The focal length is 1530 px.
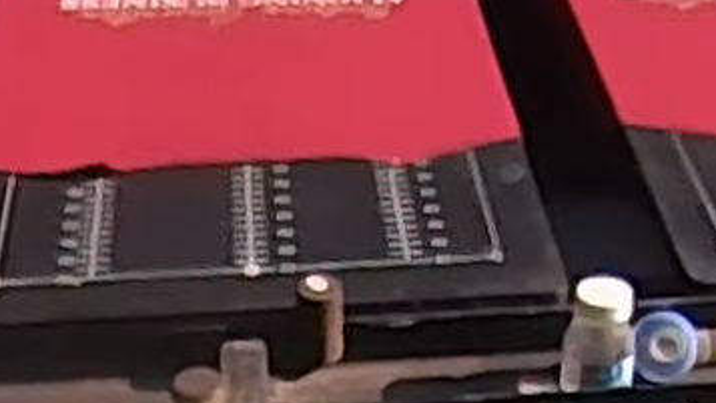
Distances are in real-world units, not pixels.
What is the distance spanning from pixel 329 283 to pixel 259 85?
1.124 feet

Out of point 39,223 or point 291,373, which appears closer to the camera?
point 291,373

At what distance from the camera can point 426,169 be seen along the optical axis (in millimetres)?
1058

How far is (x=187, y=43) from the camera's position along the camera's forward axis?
1208mm

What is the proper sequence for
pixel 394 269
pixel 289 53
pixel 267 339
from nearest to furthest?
pixel 267 339
pixel 394 269
pixel 289 53

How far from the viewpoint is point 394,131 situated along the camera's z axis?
109.8 centimetres

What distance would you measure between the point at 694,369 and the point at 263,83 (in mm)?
441

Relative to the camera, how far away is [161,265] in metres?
0.978

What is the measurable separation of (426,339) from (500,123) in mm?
278

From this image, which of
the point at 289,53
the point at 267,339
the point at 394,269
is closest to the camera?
the point at 267,339

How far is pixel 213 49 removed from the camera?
1204 millimetres

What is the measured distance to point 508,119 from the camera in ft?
3.648

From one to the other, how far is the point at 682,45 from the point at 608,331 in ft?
1.371

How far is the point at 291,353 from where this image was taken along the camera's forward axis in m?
0.869

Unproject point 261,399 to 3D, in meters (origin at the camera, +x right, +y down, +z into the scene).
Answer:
(-0.050, 0.104, 0.799)

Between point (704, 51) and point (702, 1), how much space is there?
88mm

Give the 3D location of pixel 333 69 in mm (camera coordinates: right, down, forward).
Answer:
(-18, -100, 1175)

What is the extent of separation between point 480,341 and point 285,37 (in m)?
0.426

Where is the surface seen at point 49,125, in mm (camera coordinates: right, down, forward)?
(-215, -53, 1094)

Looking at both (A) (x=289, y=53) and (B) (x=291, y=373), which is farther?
(A) (x=289, y=53)

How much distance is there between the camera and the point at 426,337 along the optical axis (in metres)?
0.872

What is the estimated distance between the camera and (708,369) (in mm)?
859

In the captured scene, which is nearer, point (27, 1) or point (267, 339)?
point (267, 339)
